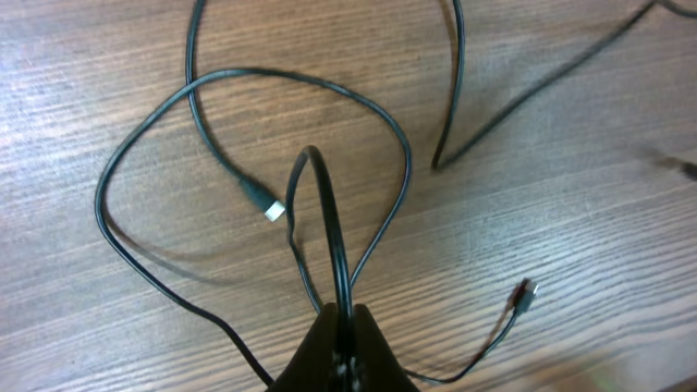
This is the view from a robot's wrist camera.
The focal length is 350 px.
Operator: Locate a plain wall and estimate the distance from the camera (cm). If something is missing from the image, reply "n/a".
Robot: n/a
